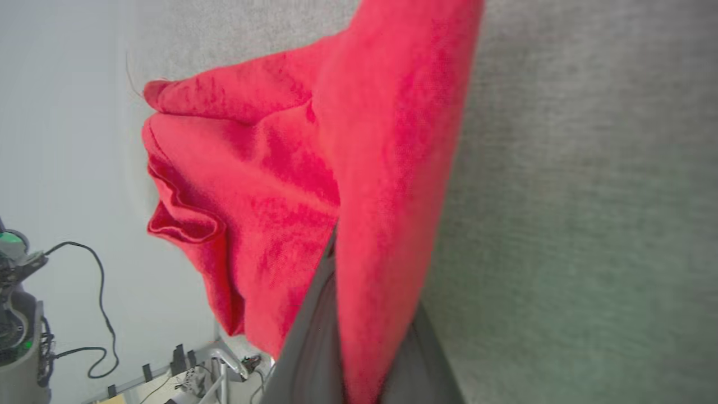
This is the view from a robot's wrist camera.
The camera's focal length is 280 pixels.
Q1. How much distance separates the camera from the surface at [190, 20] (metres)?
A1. 0.226 m.

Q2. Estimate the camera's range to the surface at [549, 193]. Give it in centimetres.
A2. 8.5 cm.

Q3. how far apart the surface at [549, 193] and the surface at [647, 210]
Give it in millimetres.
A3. 24 mm.

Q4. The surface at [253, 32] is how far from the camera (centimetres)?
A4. 16.8 cm.

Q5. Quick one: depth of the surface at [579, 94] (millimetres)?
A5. 77 mm.

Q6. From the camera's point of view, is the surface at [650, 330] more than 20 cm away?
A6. No.

